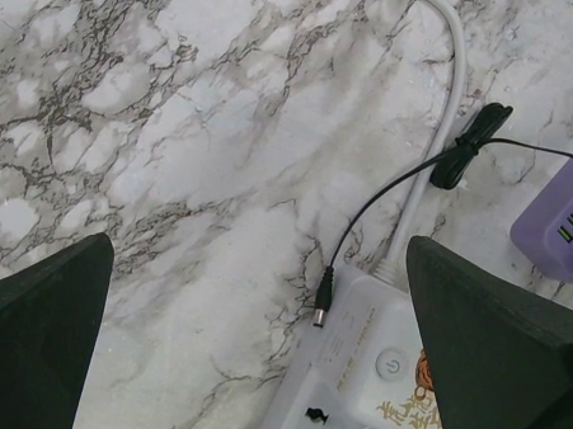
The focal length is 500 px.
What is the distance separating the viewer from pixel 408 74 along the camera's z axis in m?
0.302

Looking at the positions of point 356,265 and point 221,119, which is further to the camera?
point 356,265

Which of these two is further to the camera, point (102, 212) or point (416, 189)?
point (416, 189)

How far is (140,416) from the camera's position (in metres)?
0.287

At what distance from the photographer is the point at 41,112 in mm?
267

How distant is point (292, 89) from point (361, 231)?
0.310 feet

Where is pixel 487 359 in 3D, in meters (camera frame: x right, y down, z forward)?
(0.038, 0.027, 0.096)

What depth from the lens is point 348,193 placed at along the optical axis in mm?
300

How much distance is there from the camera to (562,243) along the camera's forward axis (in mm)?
294

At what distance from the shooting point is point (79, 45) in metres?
0.268

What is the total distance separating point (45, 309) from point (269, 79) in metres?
0.210

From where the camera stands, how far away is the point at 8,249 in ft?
0.881

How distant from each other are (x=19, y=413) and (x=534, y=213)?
30.0 centimetres

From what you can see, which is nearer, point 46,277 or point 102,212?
point 46,277

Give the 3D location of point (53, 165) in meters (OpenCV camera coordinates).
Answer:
(-0.128, -0.027, 0.270)

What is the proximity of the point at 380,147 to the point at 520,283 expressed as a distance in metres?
0.129

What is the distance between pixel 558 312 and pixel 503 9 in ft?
0.921

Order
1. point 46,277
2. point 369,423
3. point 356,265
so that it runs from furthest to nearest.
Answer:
point 356,265 > point 369,423 > point 46,277

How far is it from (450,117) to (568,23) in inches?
4.28

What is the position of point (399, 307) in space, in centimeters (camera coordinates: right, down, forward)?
(4.8, 4.0, 21.6)

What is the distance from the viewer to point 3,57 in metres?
0.261

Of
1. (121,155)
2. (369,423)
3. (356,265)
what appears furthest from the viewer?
(356,265)

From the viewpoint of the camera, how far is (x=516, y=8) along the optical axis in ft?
1.025
